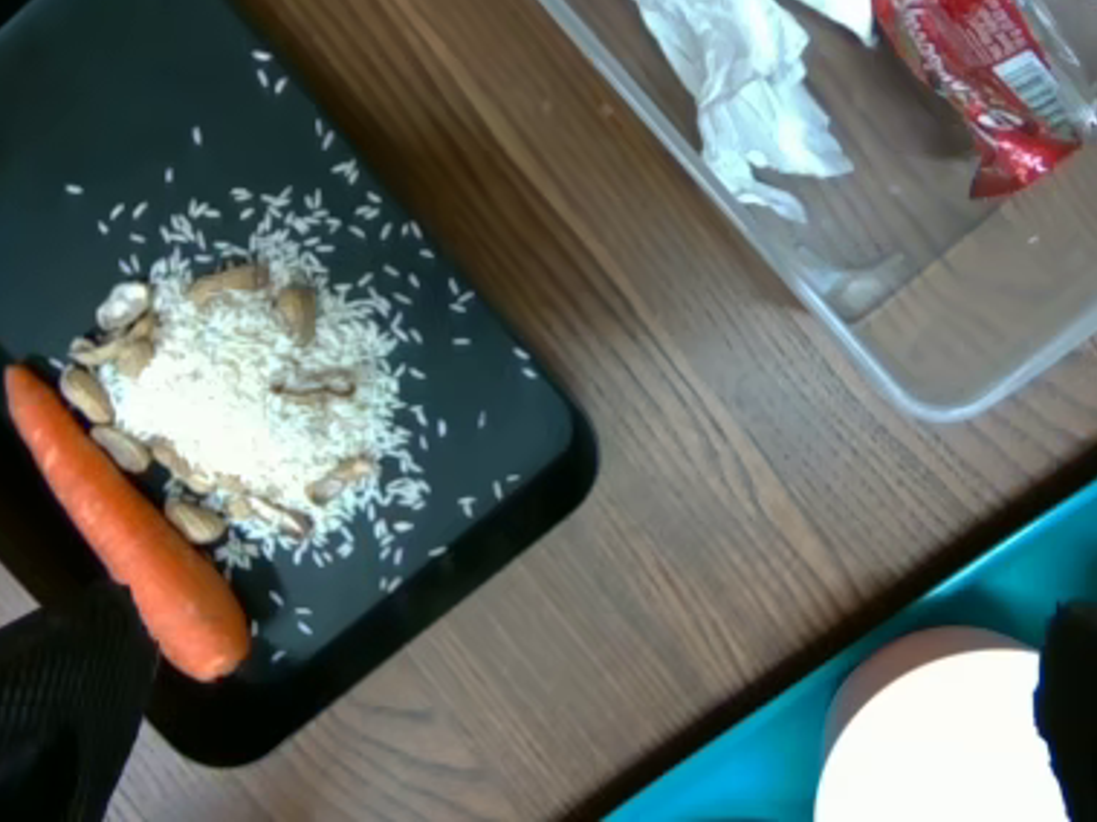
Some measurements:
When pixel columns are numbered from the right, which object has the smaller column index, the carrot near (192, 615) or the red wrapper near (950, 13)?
the red wrapper
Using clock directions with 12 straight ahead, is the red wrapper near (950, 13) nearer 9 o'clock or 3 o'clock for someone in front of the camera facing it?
9 o'clock
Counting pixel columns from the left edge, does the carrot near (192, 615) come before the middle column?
yes
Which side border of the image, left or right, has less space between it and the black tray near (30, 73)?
left
